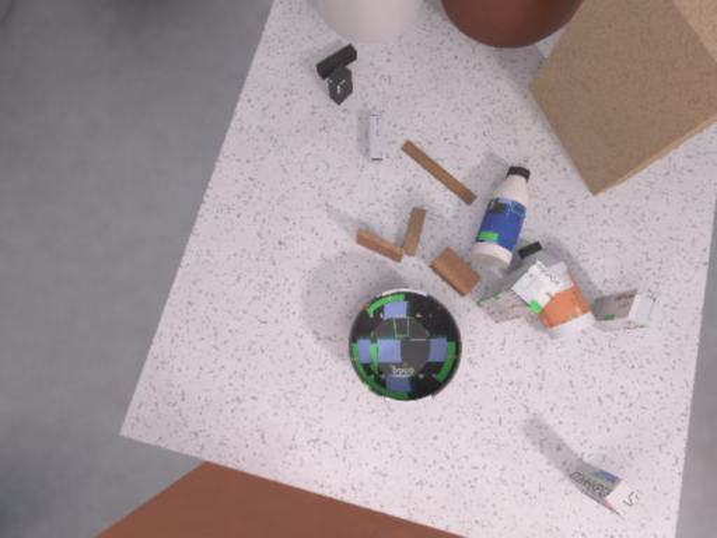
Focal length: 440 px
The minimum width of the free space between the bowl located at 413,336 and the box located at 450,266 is 4.5 cm.
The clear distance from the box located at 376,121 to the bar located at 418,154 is 2.7 cm.
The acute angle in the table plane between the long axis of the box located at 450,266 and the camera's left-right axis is 44 deg.
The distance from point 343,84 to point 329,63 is 5.6 cm.
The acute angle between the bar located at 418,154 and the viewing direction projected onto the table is 48 deg.
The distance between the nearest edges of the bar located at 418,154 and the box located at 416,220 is 4.9 cm.
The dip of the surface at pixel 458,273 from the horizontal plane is 1 deg.
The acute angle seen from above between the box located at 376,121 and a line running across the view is 90 deg.
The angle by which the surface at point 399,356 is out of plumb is 90 deg.
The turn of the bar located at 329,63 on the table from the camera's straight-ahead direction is 55 deg.
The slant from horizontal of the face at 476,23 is 78 deg.
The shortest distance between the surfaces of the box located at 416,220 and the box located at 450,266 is 2.4 cm.
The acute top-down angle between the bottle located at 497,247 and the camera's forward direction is 21 deg.
